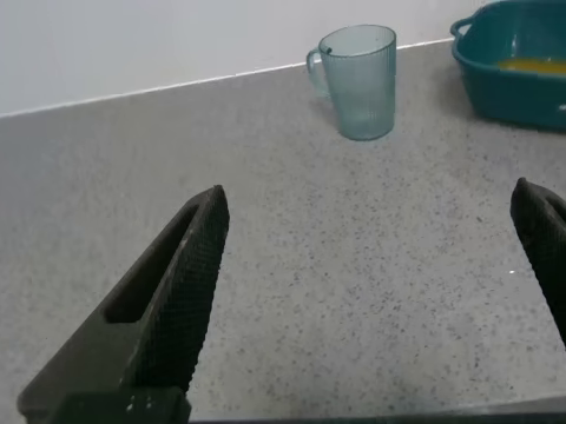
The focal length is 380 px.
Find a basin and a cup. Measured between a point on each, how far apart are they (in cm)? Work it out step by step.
Basin: at (563, 100), depth ≈ 36.9 cm
Cup: at (361, 81), depth ≈ 40.1 cm
Difference in the image plane ≈ 19.7 cm
Depth difference = 40.1 - 36.9 = 3.2 cm
Straight-line distance = √(difference in the image plane² + depth difference²) = √(19.7² + 3.2²) = 20.0 cm
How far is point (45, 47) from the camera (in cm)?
60.2
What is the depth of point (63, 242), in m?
0.406
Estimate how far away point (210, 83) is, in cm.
64.0
